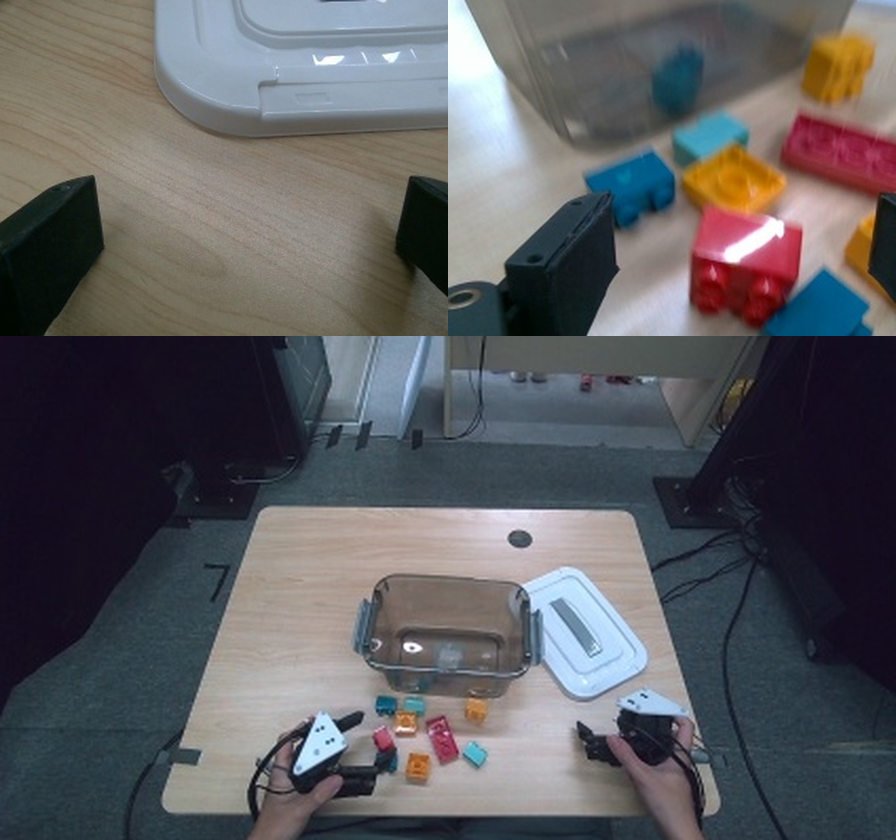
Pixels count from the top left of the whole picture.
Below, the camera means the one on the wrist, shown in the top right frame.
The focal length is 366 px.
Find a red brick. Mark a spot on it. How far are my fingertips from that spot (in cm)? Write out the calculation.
Where the fingertips would meet: at (742, 217), depth ≈ 11.4 cm
Red brick: at (745, 259), depth ≈ 10.7 cm
Forward = object depth − fingertip depth = 10.7 − 11.4 = -0.7 cm
Right of the fingertips ≈ 0.1 cm
Down from the fingertips ≈ 1.2 cm
Total distance = √(forward² + right² + down²) = √((-0.7)² + 0.1² + 1.2²) = 1.4 cm
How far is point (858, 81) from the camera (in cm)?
21.0
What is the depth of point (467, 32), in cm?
24.5
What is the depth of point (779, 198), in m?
0.164
